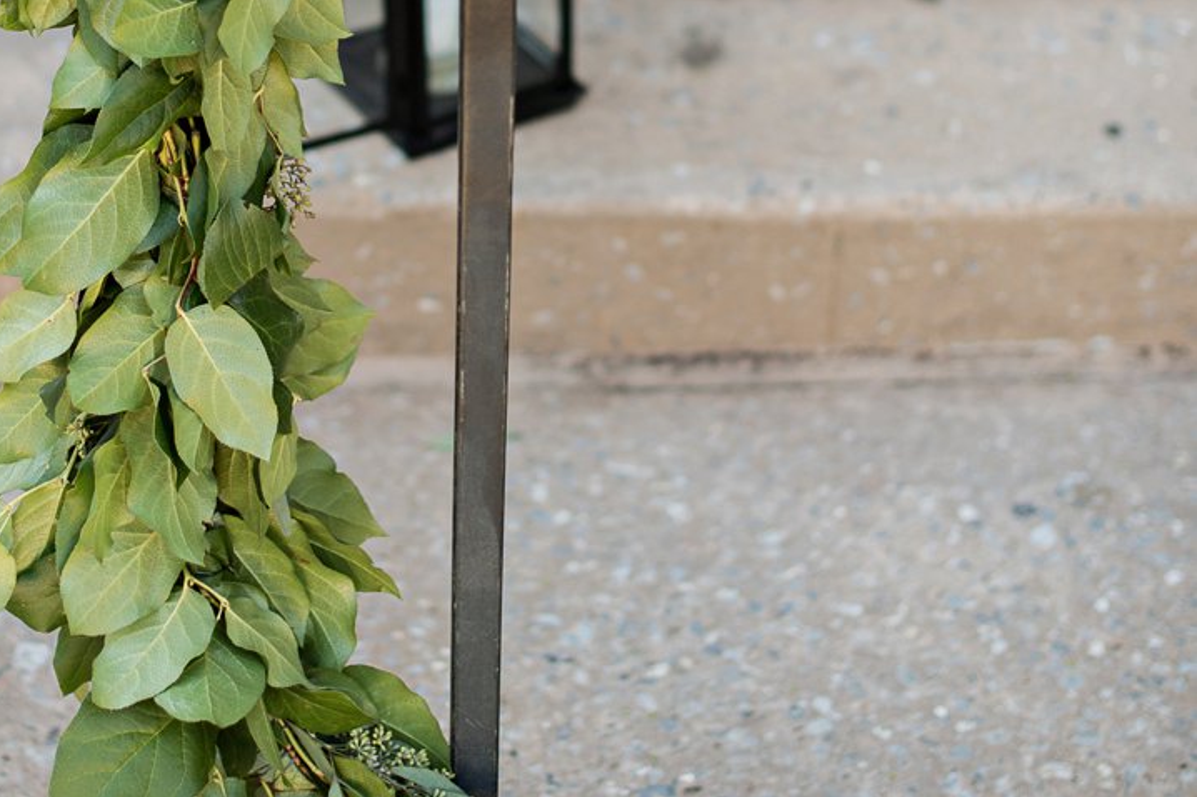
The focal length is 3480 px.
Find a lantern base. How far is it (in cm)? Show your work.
Pixel: (439, 105)
Endpoints: (312, 140), (584, 87)
Size in the image = √((584 - 312)² + (140 - 87)²) = 277 px
Actual size ≈ 23.5 cm
Depth = focal length × actual size / size in the image = 3480 × 23.5 / 277 = 295.2 cm
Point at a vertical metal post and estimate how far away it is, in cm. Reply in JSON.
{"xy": [480, 242], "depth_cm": 207.3}
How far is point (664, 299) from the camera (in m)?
2.925
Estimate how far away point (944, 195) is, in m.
2.893
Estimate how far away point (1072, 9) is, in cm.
313.9
